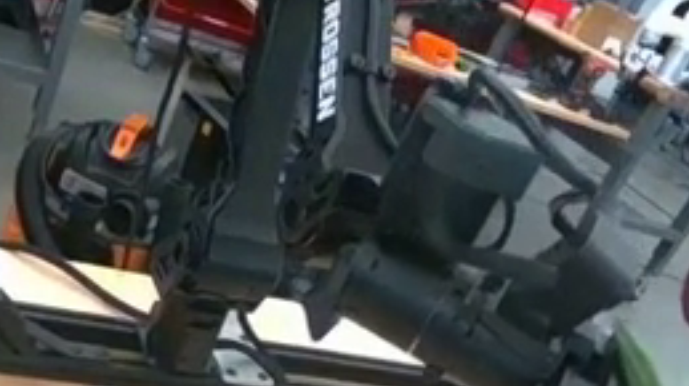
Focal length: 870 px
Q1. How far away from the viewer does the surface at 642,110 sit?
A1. The distance from the camera to the surface at 642,110 is 3.93m.

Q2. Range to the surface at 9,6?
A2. Looking through the camera, the surface at 9,6 is about 3.03m away.

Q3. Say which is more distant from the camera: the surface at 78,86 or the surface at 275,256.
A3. In terms of distance to the camera, between the surface at 78,86 and the surface at 275,256 the larger belongs to the surface at 78,86.

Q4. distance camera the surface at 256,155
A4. The estimated depth of the surface at 256,155 from the camera is 0.64m.

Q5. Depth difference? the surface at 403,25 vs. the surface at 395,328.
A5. The depth offset of the surface at 403,25 relative to the surface at 395,328 is 3.06m.

